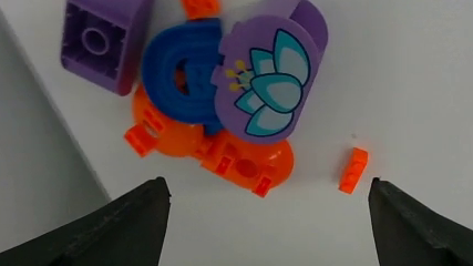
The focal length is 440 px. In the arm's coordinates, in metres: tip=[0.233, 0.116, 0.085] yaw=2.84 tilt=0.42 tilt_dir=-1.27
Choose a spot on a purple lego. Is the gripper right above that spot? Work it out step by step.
Purple lego: at (109, 2)
Going straight down, the gripper lands at: (299, 120)
Gap right in the picture: about -0.089 m
Gap up in the picture: about 0.046 m
Picture right, in the arm's axes = (cos(yaw), sin(yaw)) = (cos(2.84), sin(2.84)) = (-0.955, 0.297)
Picture up, in the arm's axes = (-sin(yaw), cos(yaw)) = (-0.297, -0.955)
Move = gap right * picture right + gap up * picture up = -0.089 * (-0.955, 0.297) + 0.046 * (-0.297, -0.955) = (0.071, -0.070) m
New position = tip + move = (0.233, 0.116) + (0.071, -0.070) = (0.304, 0.046) m
Distance to move = sqrt(0.071^2 + (-0.070)^2) = 0.100 m
Lined up (within 0.02 m)? 0.100 >= 0.02, so no
